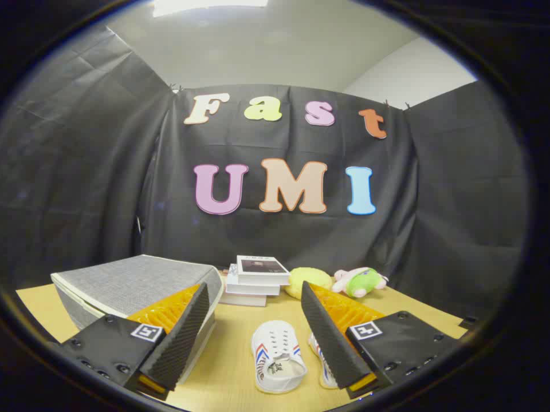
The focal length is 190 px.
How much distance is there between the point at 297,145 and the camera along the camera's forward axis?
102.6 centimetres

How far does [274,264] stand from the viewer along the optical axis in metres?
0.630

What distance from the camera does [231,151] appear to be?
99.1cm

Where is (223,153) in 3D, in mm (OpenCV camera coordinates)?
(-283, -339, 986)

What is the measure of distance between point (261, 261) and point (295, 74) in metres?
1.576

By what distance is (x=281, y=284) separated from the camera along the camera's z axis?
51.5 centimetres

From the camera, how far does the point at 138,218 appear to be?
86.3 cm

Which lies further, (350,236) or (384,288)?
(350,236)

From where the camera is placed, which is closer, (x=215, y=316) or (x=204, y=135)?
(x=215, y=316)

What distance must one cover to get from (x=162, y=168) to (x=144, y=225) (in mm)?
384

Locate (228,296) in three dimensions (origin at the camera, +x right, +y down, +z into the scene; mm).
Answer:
(-130, 304, 479)

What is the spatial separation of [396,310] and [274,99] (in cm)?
136.5

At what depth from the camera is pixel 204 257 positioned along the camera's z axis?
0.918 metres

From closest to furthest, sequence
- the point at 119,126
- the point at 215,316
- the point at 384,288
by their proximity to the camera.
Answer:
the point at 215,316 < the point at 384,288 < the point at 119,126

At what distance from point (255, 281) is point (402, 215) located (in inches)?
39.32

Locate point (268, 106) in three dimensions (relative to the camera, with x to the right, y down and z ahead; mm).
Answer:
(-23, -722, 1039)

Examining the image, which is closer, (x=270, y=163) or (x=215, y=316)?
(x=215, y=316)

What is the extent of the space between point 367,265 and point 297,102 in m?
1.236

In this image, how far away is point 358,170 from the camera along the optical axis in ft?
3.386

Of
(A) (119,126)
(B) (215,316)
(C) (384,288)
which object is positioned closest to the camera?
(B) (215,316)

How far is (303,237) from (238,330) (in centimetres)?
69.3

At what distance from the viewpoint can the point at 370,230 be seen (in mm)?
983

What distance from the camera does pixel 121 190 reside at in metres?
0.755
